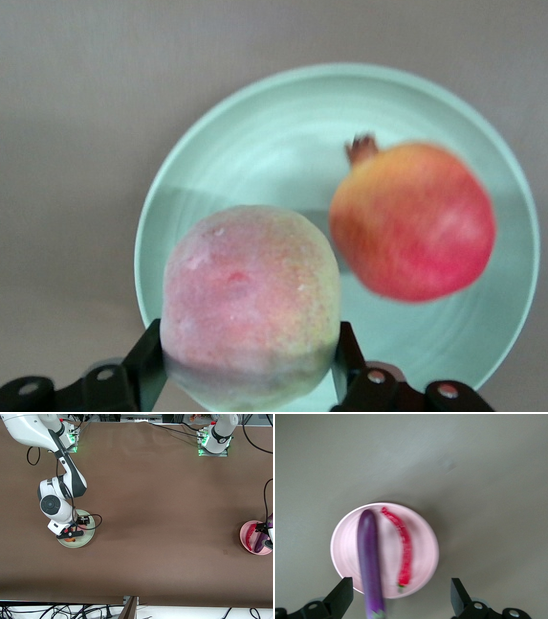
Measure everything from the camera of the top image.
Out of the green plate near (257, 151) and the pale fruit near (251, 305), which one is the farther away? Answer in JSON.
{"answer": "green plate"}
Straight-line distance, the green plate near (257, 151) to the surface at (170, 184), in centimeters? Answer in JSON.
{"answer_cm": 5}
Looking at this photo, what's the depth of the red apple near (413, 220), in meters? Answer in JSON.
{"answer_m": 0.15}
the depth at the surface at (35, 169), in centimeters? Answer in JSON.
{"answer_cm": 22}
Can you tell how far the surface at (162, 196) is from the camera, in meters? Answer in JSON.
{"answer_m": 0.20}
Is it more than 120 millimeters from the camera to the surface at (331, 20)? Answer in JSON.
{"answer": true}
